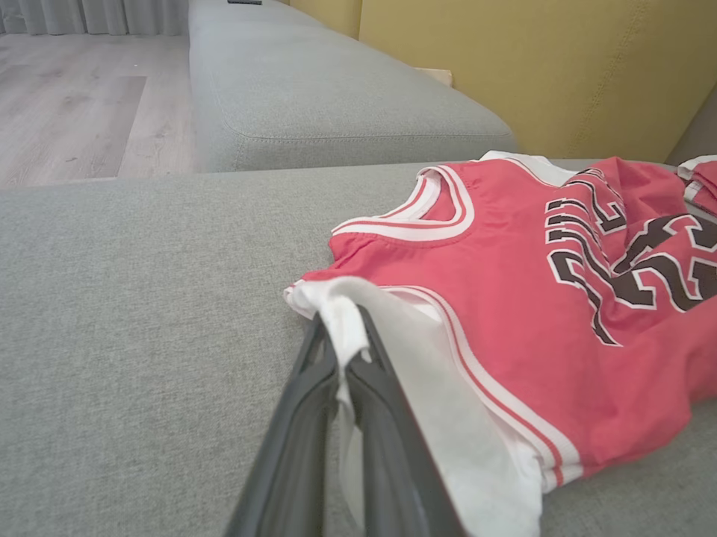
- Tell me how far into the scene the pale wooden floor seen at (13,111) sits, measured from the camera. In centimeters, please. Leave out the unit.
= 134.3
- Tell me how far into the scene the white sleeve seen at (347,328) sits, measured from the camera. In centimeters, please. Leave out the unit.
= 8.7
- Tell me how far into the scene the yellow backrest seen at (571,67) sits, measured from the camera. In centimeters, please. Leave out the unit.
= 65.0
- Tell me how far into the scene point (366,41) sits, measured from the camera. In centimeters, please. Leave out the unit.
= 139.1
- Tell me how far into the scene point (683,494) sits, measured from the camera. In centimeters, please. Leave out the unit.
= 14.9
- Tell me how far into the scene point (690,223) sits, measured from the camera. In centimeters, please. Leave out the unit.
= 23.6
